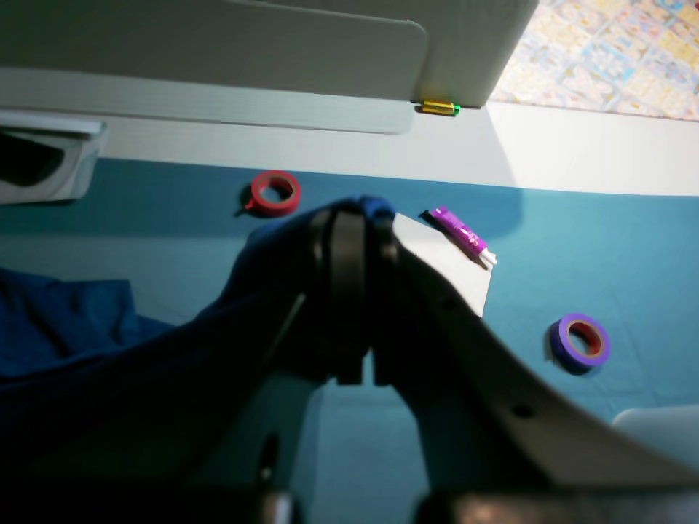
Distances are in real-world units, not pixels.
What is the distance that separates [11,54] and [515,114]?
607mm

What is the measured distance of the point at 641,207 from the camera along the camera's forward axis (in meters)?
0.491

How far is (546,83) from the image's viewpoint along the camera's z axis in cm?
60.8

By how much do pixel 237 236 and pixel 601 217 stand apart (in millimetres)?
422

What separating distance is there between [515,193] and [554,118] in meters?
0.185

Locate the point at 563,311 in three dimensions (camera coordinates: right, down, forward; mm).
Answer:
(216, 50, 396)

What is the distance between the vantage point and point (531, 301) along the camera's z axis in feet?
1.297

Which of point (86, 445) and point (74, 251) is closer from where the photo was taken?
point (86, 445)

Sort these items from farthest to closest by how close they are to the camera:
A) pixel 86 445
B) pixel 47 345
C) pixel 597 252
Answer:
pixel 597 252, pixel 47 345, pixel 86 445

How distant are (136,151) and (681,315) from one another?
601 mm

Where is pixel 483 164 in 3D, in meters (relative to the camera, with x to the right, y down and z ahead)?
(0.168, -0.122, 0.493)

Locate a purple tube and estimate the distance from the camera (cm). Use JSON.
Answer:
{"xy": [462, 234], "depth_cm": 41.5}

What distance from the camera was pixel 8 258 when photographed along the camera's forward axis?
340 mm

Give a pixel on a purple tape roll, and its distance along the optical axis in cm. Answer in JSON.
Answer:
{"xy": [579, 342], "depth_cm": 37.3}

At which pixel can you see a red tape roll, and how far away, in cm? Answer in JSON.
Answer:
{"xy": [274, 191], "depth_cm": 41.5}

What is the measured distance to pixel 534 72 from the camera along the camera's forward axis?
2.035 feet

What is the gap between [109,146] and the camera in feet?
1.375

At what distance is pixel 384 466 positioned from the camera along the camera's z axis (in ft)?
0.984

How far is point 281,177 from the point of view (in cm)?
41.1
